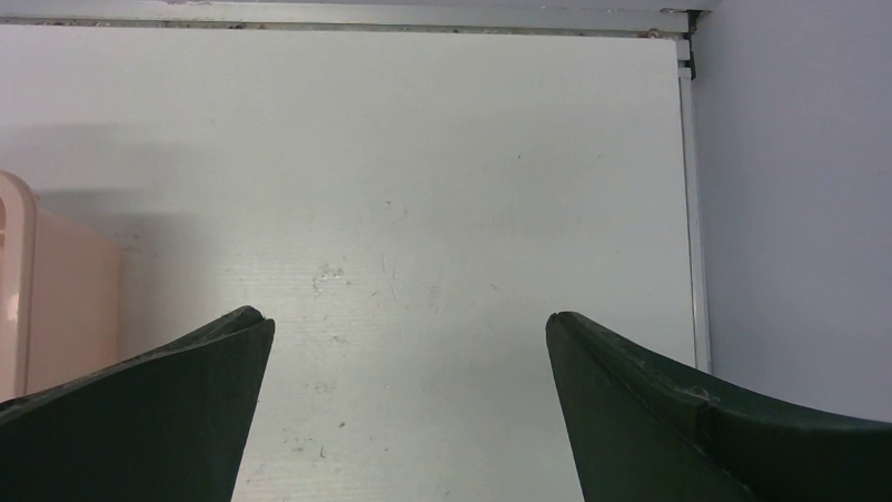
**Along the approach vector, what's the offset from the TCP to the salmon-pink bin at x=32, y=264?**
Close to 10.6 centimetres.

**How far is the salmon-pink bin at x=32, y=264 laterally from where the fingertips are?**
Just about 23.5 centimetres left.

